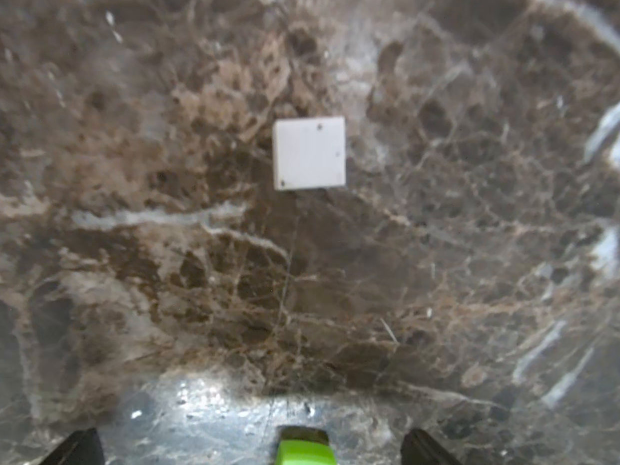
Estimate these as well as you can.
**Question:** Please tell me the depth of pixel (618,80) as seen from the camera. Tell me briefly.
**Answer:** It's roughly 11cm from the lens.

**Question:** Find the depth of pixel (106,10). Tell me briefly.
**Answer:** Maybe 8cm.

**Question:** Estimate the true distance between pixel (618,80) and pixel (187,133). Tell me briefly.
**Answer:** 12cm

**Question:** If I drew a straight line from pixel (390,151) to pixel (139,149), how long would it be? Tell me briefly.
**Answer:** 7cm

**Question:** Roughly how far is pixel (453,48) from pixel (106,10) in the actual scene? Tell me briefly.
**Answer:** roughly 9cm

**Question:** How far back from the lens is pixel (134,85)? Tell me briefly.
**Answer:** Approximately 8cm.

